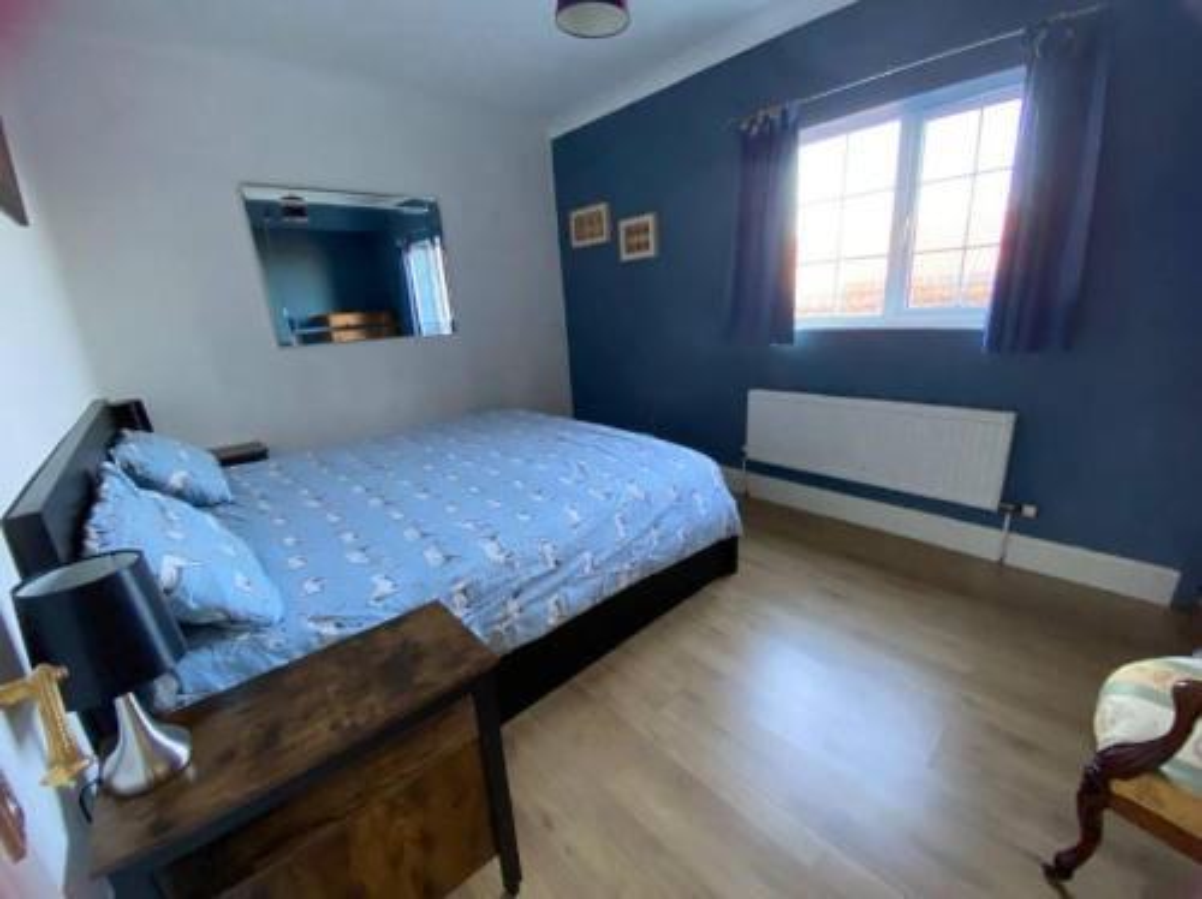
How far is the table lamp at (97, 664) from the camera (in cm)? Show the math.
Edge pixels: (120, 550), (120, 796)
Physical span ≈ 34.2 cm
Span in the image = 796 - 550 = 246 px
Focal length ≈ 530 px
Depth = focal length × physical span / span in the image = 530 × 34.2 / 246 = 73.7 cm
